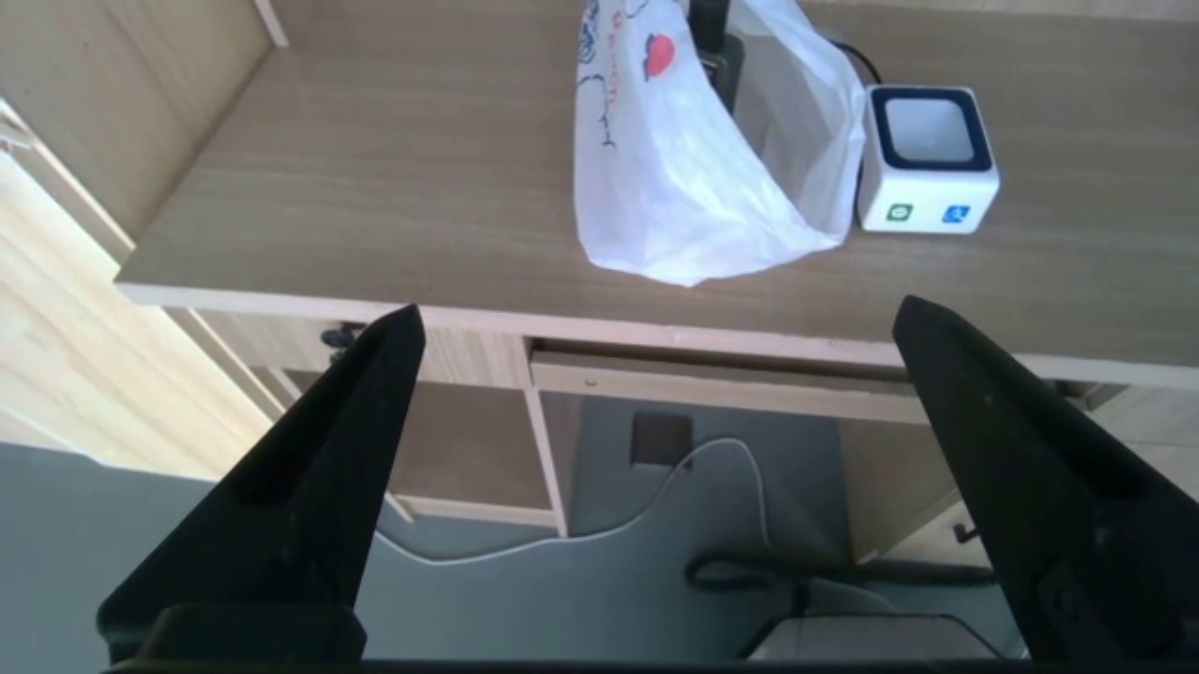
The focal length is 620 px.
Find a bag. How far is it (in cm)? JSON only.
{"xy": [714, 193], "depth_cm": 38.0}
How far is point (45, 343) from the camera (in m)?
0.68
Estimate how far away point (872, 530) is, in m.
0.96
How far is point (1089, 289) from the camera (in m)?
0.48
